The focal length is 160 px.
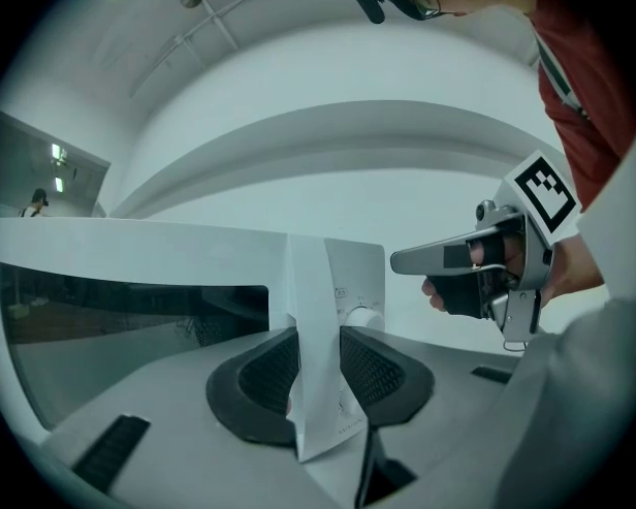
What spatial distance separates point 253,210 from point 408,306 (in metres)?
0.653

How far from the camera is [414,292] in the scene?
0.436m

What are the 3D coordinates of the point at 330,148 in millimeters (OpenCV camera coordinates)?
(49, -413, 533)

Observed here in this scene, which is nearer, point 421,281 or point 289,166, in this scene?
point 421,281

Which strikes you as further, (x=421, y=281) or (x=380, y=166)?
(x=380, y=166)

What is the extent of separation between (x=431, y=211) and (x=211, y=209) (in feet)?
2.973

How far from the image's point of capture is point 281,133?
0.497 m

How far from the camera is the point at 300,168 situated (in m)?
0.552

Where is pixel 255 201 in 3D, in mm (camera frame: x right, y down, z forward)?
(-251, -211, 583)

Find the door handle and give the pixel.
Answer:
[311,287]

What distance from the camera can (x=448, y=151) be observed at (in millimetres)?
435

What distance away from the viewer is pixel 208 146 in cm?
49.9

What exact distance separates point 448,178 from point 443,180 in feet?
0.090

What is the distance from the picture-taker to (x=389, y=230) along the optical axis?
1.542 feet

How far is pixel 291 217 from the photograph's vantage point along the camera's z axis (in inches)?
21.40

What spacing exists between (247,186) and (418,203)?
666 mm

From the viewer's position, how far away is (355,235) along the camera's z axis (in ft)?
1.618

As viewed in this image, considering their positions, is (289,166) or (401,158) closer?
(401,158)
